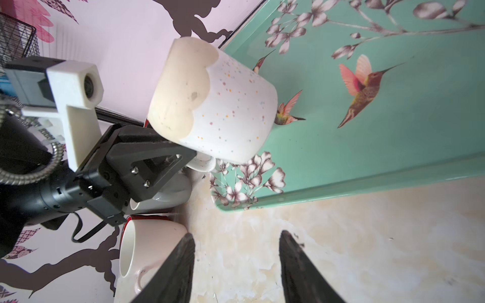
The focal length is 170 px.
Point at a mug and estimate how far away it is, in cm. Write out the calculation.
Position in the image: (214, 103)
Opposite edges: (158, 80), (273, 123)
Apparent size = √((273 − 158)² + (123 − 80)²) = 123 px
True size ≈ 9.1 cm
Distance = focal length × true size ÷ apparent size = 170 × 9.1 ÷ 123 = 12.6 cm
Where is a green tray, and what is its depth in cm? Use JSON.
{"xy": [411, 141], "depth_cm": 13.6}
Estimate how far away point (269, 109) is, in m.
0.137
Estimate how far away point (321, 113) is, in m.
0.194
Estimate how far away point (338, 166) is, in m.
0.170
